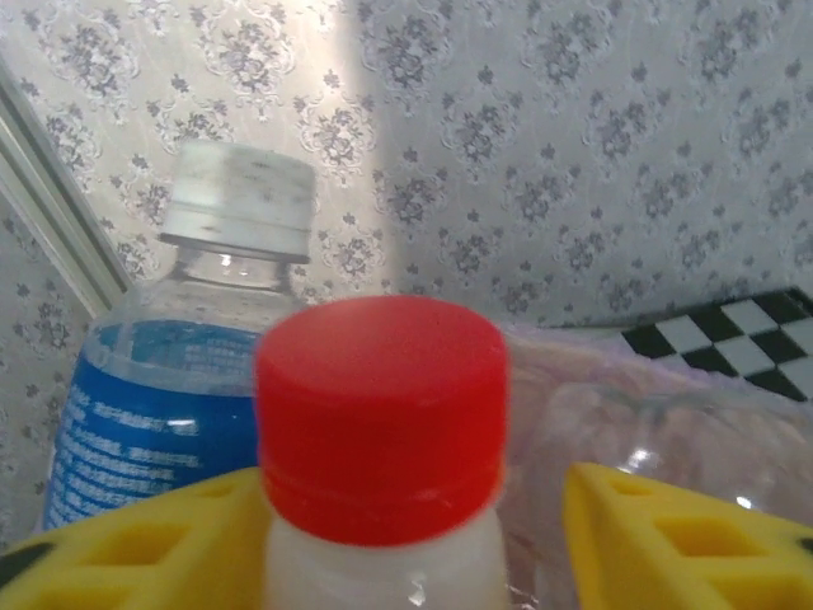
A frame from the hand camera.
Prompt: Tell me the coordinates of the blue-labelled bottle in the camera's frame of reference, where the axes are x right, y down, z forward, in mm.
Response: (-48, 20, 94)

